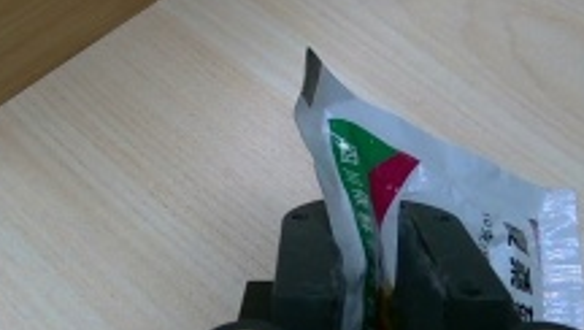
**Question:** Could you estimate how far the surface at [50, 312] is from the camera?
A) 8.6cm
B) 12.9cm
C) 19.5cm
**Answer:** B

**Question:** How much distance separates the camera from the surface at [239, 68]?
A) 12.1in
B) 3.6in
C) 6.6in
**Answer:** C

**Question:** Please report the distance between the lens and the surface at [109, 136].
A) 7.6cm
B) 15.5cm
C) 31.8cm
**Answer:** B

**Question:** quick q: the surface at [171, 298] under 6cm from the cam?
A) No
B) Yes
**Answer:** A

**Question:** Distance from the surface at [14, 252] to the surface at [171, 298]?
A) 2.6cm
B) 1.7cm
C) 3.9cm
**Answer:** C

